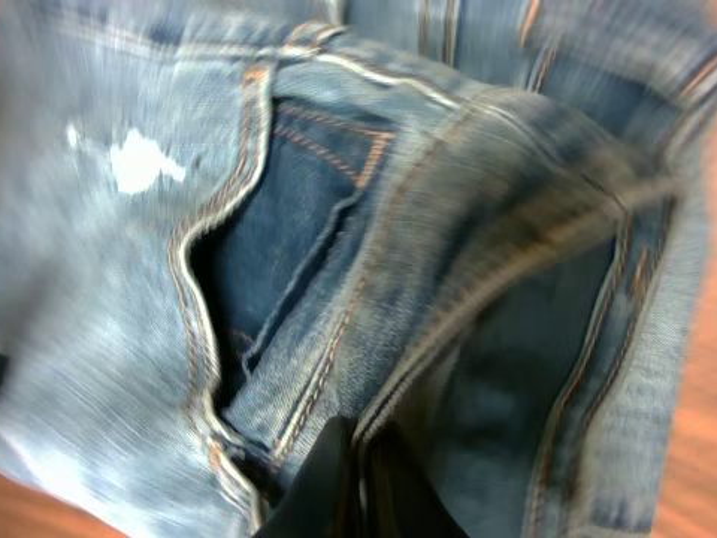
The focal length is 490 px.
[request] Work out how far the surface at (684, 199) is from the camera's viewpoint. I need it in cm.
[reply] approx. 16.8 cm
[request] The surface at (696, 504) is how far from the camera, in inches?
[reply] approx. 6.5 in
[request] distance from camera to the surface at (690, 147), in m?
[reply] approx. 0.167 m
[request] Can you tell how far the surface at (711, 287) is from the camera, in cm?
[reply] approx. 16.3 cm
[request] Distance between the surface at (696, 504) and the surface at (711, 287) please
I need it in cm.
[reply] approx. 7.5 cm
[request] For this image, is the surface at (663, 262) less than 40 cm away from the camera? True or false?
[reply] true
